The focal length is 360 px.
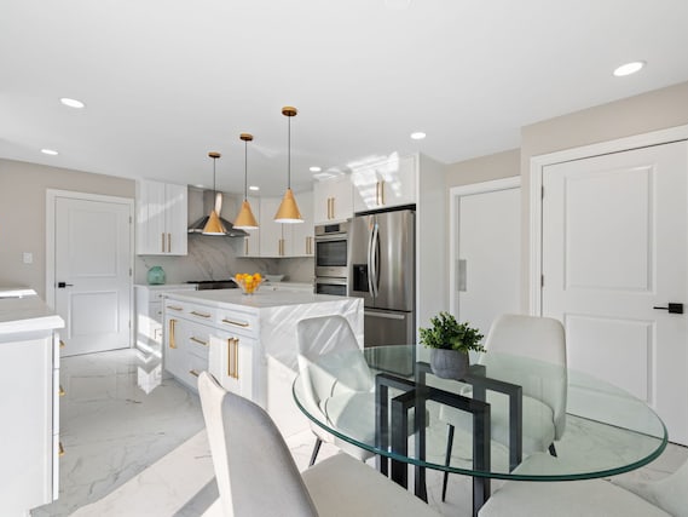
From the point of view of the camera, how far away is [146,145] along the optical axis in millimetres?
3381

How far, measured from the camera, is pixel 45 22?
166 cm

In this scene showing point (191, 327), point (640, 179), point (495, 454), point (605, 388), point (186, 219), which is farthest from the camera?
point (186, 219)

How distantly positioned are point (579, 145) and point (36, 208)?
5.32 metres

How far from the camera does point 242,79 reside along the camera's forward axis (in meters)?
2.18

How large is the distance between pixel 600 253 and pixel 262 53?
2.56 meters

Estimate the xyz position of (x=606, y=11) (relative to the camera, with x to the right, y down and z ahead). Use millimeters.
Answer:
(1158, -1090, 1621)

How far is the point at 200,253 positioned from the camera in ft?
17.8

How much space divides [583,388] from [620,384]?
4.51 ft

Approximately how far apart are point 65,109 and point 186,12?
1.64 m

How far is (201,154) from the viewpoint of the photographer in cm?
366

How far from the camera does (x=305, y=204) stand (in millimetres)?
5390

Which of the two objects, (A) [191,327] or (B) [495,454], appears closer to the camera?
(B) [495,454]

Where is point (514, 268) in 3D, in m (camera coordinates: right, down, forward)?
(1.68, 0.10, 3.62)

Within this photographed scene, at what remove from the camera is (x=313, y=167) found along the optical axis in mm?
4096

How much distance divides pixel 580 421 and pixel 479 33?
1.73 metres

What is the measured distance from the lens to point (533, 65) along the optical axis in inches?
80.9

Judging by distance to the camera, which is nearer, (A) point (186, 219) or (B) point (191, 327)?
(B) point (191, 327)

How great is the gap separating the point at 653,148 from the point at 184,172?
4413mm

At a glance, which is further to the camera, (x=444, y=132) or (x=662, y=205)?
(x=444, y=132)

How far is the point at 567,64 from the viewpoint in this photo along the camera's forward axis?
2045 millimetres

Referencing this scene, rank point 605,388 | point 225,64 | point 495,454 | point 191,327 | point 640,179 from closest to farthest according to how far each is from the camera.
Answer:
1. point 495,454
2. point 605,388
3. point 225,64
4. point 640,179
5. point 191,327

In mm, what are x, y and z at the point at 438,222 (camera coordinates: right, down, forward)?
(1017, -393, 3942)
